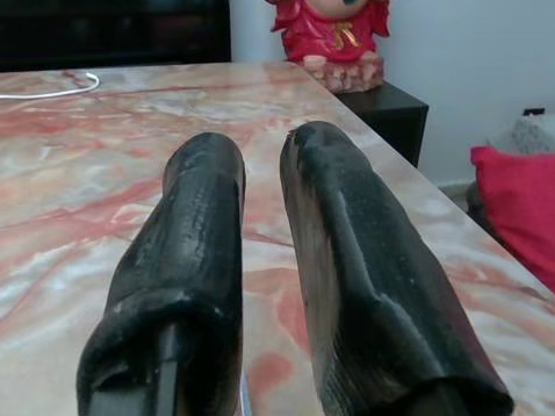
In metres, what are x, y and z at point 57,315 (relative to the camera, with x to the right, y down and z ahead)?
(-0.125, 0.061, 0.260)

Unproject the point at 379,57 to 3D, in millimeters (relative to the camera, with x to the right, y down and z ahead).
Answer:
(263, -392, 1245)

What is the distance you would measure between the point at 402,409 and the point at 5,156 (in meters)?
0.49

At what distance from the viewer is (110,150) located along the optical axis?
1.546 ft

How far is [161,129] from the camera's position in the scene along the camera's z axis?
0.53 m

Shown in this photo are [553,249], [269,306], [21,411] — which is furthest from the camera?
[553,249]

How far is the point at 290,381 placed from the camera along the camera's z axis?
0.23 m

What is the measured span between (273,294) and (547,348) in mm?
149

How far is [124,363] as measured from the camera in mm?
69

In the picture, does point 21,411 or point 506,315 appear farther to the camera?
point 506,315

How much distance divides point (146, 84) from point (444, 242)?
20.64 inches

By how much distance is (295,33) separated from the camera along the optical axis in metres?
1.18

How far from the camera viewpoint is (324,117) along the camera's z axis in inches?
22.94

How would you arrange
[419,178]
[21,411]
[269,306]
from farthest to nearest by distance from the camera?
[419,178], [269,306], [21,411]

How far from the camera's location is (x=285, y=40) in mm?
1203

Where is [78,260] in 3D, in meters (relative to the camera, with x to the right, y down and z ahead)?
(-0.132, 0.035, 0.305)

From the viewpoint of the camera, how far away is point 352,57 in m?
1.20

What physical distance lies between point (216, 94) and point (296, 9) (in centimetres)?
59.7

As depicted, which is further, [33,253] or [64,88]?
[64,88]

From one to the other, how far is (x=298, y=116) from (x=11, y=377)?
434 mm

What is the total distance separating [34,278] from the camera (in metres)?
0.29

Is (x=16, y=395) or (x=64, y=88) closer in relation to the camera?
(x=16, y=395)
